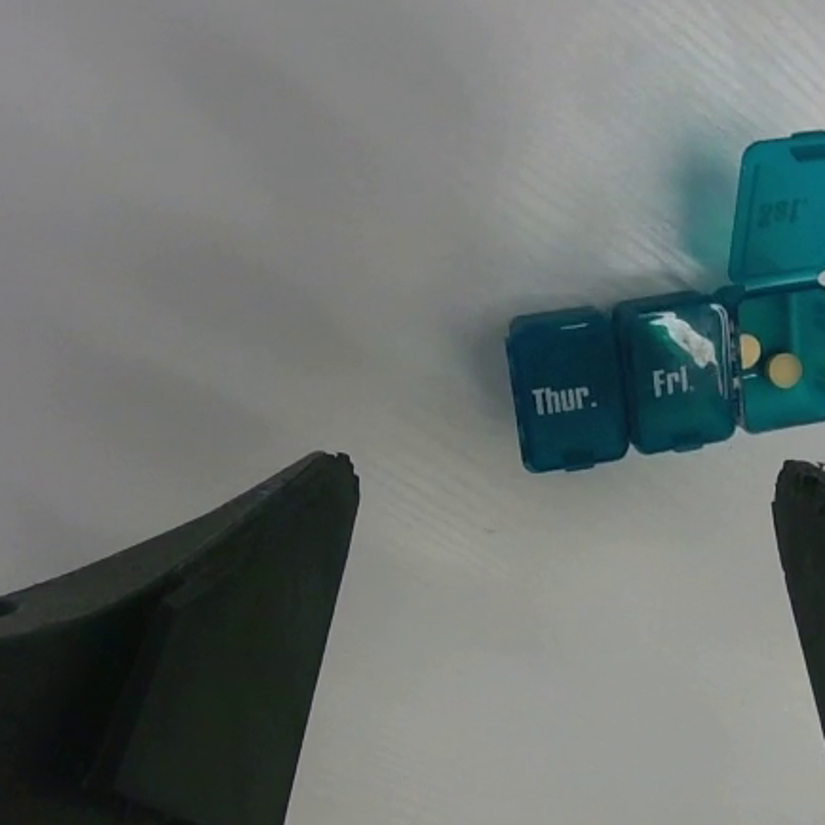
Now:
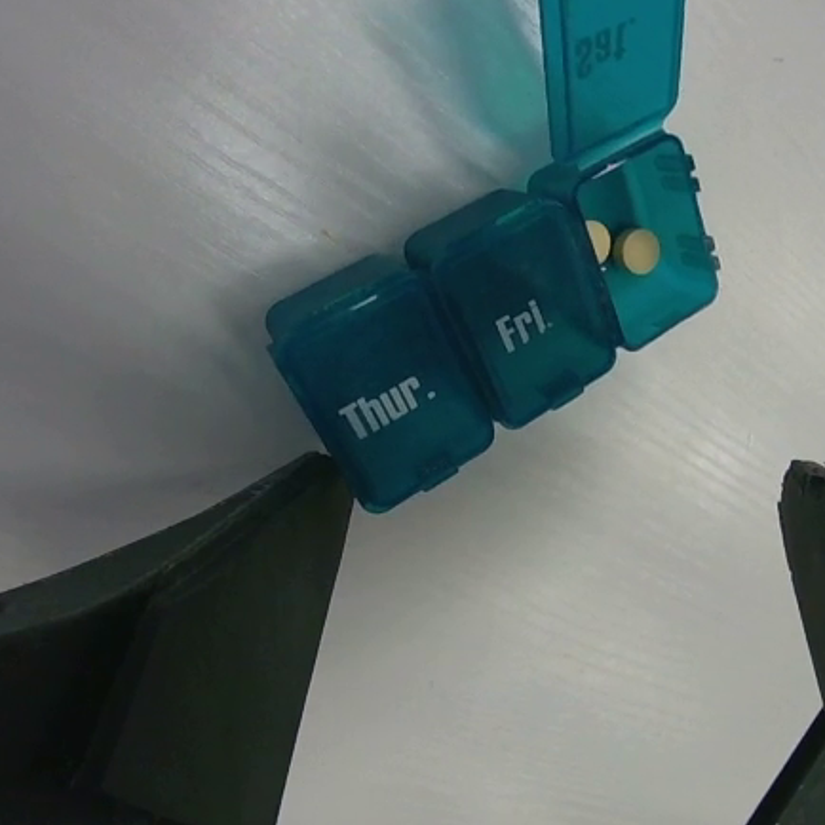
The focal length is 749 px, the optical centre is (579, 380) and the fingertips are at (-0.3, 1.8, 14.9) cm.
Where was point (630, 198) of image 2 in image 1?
[790, 330]
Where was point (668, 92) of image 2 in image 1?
out of view
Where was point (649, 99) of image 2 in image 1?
[809, 256]
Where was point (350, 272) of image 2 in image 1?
[572, 310]
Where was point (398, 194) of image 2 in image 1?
[623, 277]
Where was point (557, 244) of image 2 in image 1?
[713, 334]
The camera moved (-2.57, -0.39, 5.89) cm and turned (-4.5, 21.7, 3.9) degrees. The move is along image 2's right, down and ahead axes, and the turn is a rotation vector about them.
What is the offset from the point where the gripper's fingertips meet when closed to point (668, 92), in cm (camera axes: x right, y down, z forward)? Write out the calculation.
Same point in image 1: out of view, so can't triangulate
Depth by eye ≈ 13.2 cm
Right of the camera = (x − centre x) × depth ÷ focal length = (668 − 579) × 13.2 ÷ 749 = 1.6 cm
Down from the camera = (y − centre y) × depth ÷ focal length = (92 − 380) × 13.2 ÷ 749 = -5.1 cm
From the fingertips = (right, down, depth) − fingertips = (1.6, -5.1, 13.2) − (-0.3, 1.8, 14.9) = (1.9, -6.9, -1.7) cm
Is that point where the fingertips would close? no
